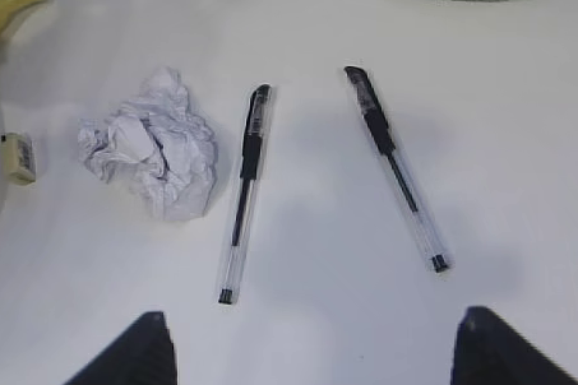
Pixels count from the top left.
Q1. Which way should the camera pan to push the paper at pixel column 152, row 144 out of the frame as quickly as possible: right or left?
A. right
B. left
A1. A

Q2. Which image direction, right or left, takes a centred tool away from the paper at pixel column 152, row 144?
A. left
B. right
A2. B

